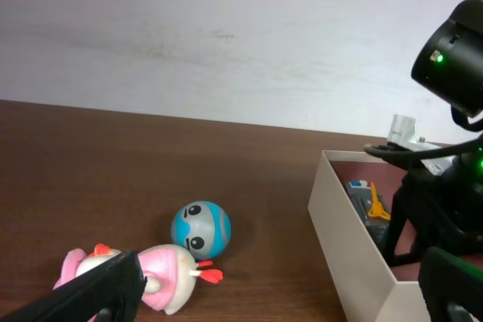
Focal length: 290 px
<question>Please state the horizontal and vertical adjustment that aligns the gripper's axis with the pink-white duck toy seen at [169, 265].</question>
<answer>Left: 9.2 cm, down: 10.6 cm</answer>
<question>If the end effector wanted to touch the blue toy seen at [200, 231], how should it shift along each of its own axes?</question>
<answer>Left: 7.8 cm, down: 10.5 cm, forward: 14.3 cm</answer>
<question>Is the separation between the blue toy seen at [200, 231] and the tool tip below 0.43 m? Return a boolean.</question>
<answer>True</answer>
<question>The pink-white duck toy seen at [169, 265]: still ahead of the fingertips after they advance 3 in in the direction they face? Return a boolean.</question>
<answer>True</answer>
